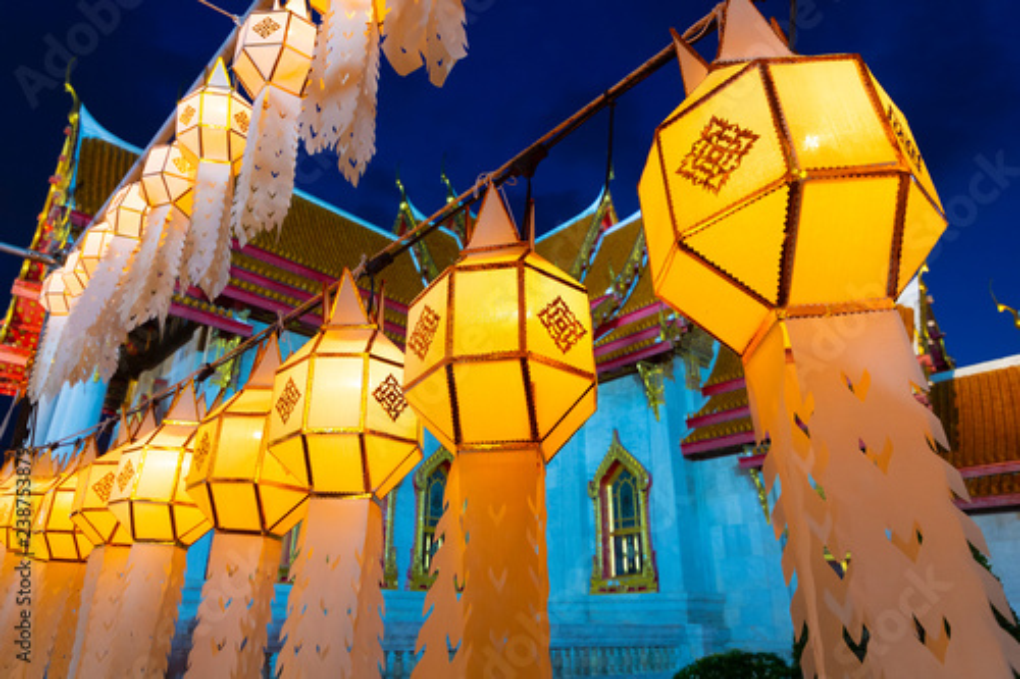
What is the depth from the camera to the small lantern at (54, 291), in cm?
473.4
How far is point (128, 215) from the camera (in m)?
3.891
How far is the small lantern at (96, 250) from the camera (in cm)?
414.5
